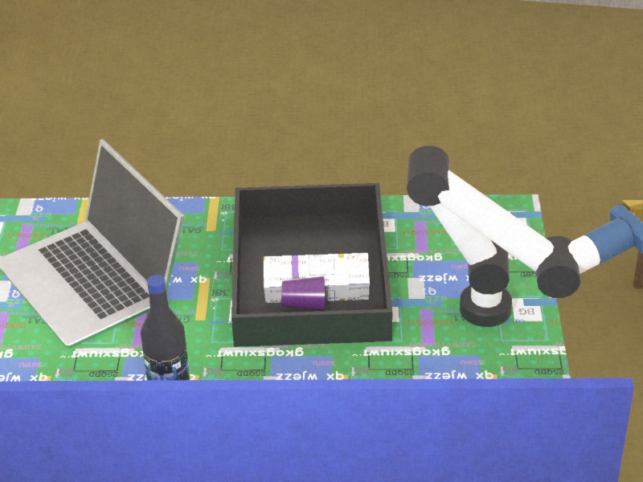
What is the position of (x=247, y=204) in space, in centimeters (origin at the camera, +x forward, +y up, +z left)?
(292.7, 7.7, 15.6)

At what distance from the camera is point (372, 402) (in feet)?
6.76

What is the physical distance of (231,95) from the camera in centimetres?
451.2

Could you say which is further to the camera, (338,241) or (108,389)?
(338,241)

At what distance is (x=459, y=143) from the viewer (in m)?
4.28

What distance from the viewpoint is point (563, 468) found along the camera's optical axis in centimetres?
214.8

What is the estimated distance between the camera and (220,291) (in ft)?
9.10

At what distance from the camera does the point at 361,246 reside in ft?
9.41

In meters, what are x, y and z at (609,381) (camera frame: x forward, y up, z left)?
(2.044, -0.206, -0.421)

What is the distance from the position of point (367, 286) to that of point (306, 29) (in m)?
2.28

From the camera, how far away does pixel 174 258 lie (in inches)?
106.03

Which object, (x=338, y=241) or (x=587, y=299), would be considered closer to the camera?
(x=338, y=241)

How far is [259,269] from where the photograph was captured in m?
2.82

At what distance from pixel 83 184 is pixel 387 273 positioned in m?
1.70

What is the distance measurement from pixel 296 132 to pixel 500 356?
6.108 ft

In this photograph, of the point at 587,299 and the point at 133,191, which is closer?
the point at 133,191

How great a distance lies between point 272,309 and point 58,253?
0.47 m

